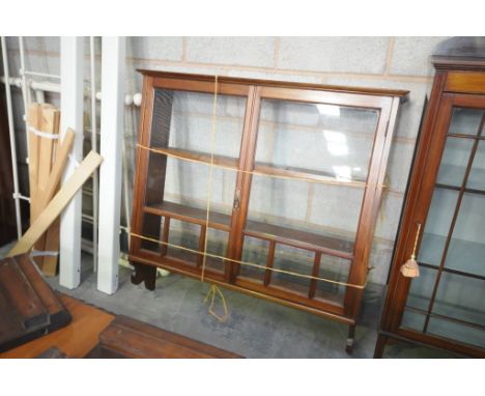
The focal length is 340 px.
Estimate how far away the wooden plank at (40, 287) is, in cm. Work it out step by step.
Endpoints: (27, 254), (61, 328)
Physical size ≈ 26.3 cm
Size in pixels = √((61 - 27)² + (328 - 254)²) = 81 px
Depth = focal length · physical size / size in pixels = 340 · 26.3 / 81 = 110.4 cm
